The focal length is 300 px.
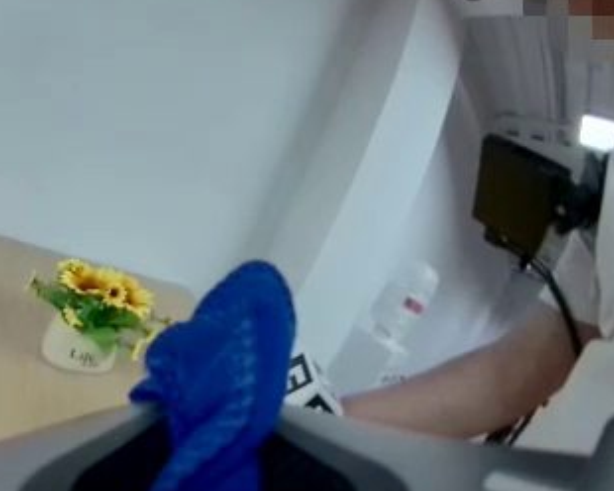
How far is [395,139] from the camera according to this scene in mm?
1256

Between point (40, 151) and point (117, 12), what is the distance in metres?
0.468

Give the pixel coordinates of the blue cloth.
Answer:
(222,373)

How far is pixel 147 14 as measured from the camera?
0.666 m

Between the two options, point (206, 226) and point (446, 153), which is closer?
point (206, 226)

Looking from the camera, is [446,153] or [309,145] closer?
[309,145]

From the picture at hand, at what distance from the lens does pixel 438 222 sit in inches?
94.10

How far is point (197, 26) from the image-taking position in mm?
788

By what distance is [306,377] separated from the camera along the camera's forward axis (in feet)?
1.041

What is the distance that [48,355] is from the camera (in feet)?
1.021

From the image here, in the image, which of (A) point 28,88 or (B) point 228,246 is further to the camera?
(B) point 228,246

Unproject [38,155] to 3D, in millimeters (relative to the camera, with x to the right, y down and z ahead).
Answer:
(-696, -265, 565)

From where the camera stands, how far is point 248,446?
0.079 metres

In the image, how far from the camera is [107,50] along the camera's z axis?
2.036ft

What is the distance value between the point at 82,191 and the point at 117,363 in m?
0.555

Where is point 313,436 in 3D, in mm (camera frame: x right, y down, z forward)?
(5, 54, 80)

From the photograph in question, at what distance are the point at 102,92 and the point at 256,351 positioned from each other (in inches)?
35.79

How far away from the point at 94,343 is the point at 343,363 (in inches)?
58.48
